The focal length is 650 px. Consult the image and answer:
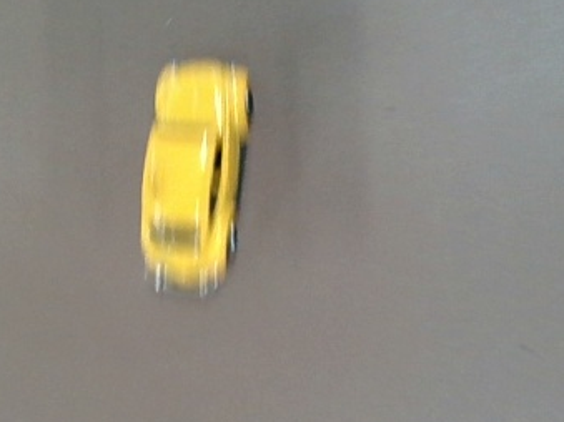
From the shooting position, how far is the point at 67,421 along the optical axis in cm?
34.2

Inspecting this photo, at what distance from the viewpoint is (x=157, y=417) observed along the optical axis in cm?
33.3

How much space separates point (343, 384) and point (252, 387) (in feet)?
0.153

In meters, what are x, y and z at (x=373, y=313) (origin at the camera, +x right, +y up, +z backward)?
(0.044, -0.051, -0.319)

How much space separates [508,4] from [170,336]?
232 millimetres

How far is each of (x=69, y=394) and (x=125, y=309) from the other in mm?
59

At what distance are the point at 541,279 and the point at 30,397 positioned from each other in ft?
0.900

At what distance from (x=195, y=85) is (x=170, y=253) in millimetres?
81

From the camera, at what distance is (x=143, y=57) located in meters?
0.351

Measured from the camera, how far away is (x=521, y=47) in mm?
317

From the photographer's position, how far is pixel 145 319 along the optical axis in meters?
0.339

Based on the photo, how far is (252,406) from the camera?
1.067ft

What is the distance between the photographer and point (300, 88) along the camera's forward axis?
0.334m

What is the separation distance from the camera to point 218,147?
299 millimetres

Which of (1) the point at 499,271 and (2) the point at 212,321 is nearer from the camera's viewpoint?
(1) the point at 499,271

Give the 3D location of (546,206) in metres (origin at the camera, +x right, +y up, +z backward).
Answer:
(0.120, 0.001, -0.310)

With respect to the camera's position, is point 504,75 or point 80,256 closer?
point 504,75

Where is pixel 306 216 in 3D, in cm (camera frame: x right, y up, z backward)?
(1.2, -0.3, -32.8)

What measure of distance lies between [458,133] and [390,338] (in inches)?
4.05

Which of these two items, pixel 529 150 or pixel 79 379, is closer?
pixel 529 150

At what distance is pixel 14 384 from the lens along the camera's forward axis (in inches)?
13.76
